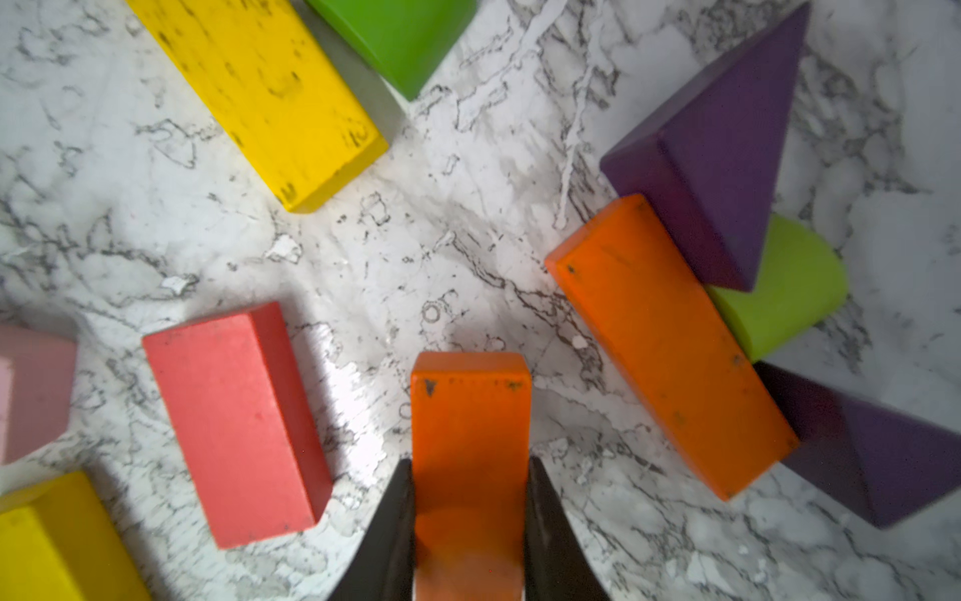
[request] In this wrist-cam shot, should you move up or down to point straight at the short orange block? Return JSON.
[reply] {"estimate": "up"}
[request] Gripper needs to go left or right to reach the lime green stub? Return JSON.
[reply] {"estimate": "right"}
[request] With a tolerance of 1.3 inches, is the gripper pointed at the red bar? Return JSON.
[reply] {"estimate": false}
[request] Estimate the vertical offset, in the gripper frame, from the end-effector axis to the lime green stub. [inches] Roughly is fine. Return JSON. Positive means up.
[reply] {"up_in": 2}
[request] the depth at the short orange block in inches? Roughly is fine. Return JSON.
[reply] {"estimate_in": 3}
